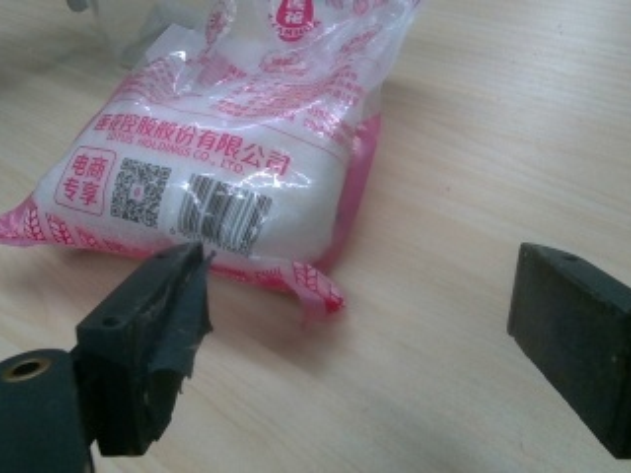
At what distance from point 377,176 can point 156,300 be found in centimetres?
15.2

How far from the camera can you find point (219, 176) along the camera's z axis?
0.471ft

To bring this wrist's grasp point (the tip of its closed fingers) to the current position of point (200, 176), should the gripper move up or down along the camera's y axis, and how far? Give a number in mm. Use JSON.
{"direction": "up", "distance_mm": 27}

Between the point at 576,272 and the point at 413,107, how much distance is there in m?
0.178

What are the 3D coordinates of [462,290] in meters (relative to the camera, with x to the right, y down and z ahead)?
(0.057, 0.021, 0.166)

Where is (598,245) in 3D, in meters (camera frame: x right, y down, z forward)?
(0.115, 0.004, 0.173)

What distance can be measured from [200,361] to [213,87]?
10.9cm

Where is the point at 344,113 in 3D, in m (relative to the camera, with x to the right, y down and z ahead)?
(0.010, -0.044, 0.153)

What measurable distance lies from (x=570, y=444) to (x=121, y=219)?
6.47 inches

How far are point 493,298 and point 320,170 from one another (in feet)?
0.272

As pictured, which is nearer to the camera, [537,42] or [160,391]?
[160,391]

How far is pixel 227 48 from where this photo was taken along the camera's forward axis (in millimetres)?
192

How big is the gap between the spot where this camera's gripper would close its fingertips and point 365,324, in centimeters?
5.6

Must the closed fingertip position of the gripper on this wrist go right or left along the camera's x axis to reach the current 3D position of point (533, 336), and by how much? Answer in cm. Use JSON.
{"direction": "right", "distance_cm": 3.8}

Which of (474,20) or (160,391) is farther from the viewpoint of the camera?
(474,20)

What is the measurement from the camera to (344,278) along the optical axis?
17.4 centimetres

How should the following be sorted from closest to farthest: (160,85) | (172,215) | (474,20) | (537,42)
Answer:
(172,215)
(160,85)
(537,42)
(474,20)

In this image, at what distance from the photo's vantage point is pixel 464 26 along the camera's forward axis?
0.958 feet

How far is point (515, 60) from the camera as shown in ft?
0.858

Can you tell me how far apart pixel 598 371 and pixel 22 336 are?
0.633 ft

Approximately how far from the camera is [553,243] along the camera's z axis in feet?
0.576

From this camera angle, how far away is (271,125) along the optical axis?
0.149m

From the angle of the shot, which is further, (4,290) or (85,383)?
(4,290)

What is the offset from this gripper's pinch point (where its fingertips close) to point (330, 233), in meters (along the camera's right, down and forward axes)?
(-0.005, -0.007, 0.035)

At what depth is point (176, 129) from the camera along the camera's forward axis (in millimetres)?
155

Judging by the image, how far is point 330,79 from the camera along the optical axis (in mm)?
170

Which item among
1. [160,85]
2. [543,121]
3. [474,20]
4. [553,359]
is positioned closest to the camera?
[553,359]
